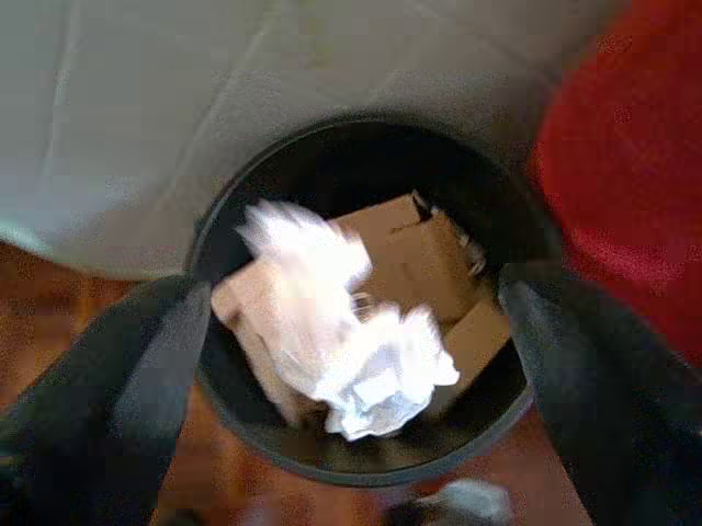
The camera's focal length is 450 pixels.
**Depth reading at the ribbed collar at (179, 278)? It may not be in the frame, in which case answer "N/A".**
N/A

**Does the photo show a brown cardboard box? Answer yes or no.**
yes

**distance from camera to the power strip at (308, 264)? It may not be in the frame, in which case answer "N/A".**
N/A

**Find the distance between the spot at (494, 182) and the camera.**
34.4 cm.

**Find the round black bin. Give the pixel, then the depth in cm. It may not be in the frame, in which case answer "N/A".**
(274, 166), 35.6 cm

